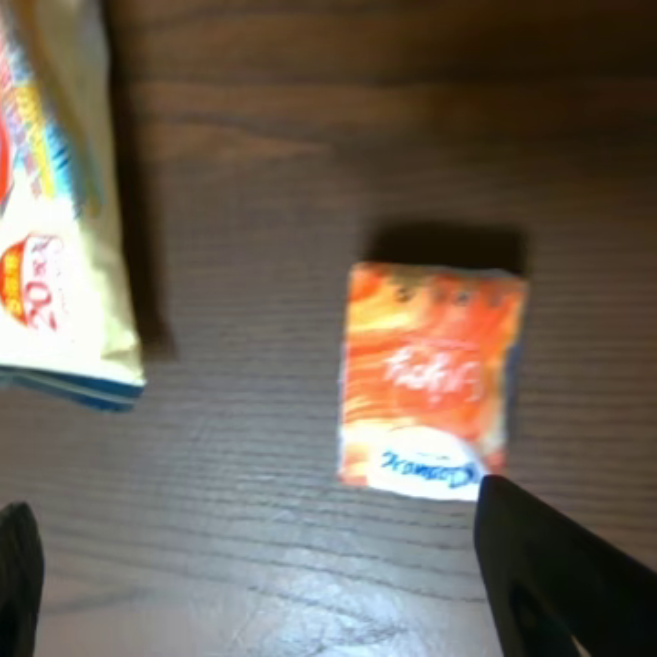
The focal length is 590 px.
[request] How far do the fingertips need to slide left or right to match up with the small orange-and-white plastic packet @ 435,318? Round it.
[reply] right 6 cm
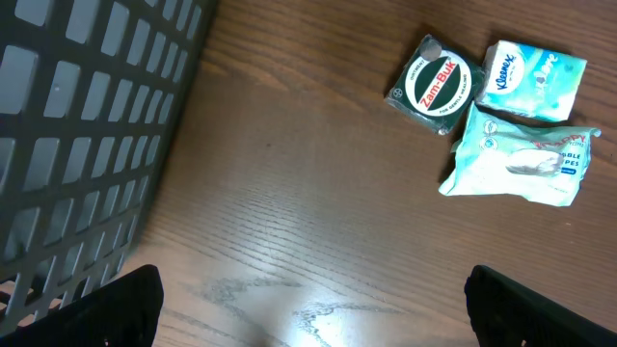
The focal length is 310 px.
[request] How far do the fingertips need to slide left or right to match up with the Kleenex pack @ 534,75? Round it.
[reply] right 19 cm
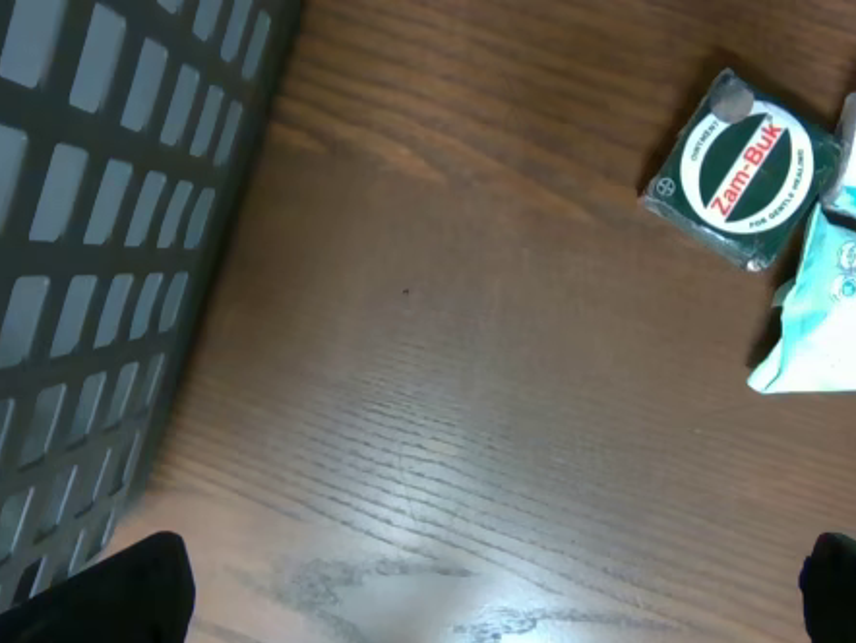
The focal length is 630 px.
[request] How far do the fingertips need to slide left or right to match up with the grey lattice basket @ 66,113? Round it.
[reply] left 10 cm
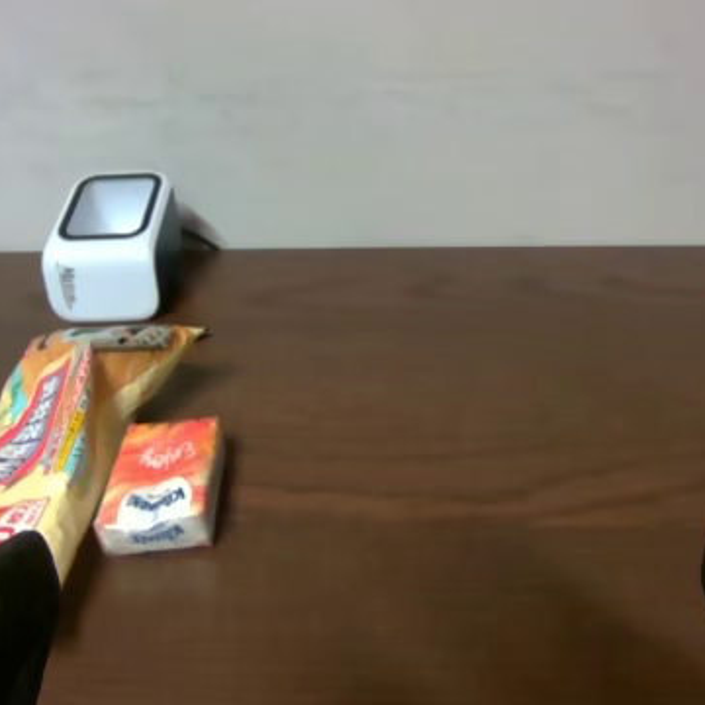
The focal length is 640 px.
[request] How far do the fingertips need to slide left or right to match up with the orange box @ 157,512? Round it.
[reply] left 10 cm
